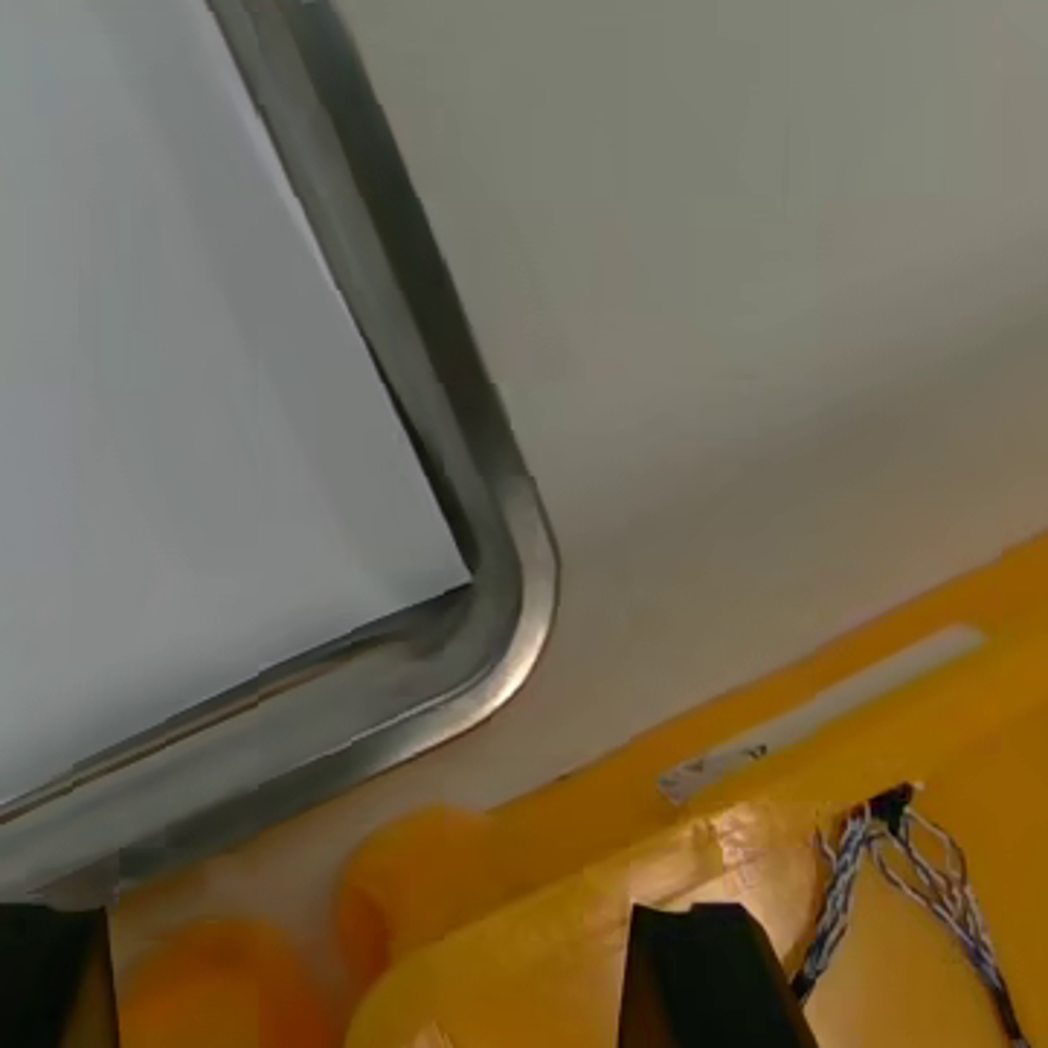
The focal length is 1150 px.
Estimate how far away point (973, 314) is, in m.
0.318
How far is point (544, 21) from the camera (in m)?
0.290
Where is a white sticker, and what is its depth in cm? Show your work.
Location: (686, 779)
Edges: (664, 791), (973, 630)
Apparent span = sqrt((973 - 664)^2 + (791 - 630)^2) = 348 px
Physical span ≈ 8.8 cm
Distance from the camera = focal length * physical span / apparent span = 1150 * 8.8 / 348 = 29.1 cm
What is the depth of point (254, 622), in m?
0.291
